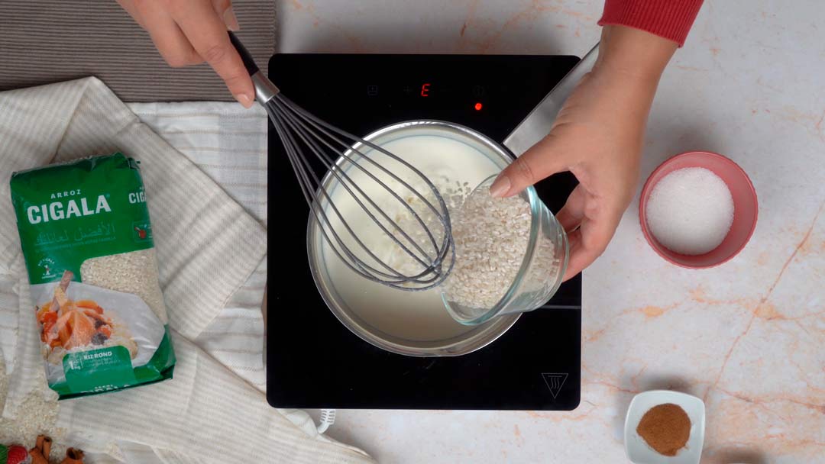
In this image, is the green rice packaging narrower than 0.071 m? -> no
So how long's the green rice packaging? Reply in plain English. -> 0.202 m end to end.
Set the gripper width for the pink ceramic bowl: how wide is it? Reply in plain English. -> Somewhere near 0.099 m.
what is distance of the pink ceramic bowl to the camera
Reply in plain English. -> That's 0.697 m.
